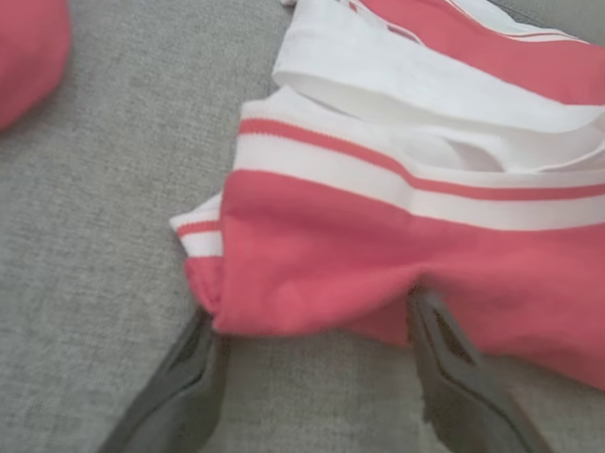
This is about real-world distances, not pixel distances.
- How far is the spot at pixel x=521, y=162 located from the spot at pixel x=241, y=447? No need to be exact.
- Approximately 107 mm
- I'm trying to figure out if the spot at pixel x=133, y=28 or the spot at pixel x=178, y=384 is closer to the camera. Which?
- The spot at pixel x=178, y=384
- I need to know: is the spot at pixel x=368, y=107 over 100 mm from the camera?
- Yes
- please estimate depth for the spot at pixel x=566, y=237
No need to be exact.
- Approximately 128 mm
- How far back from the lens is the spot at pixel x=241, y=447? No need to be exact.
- Approximately 88 mm
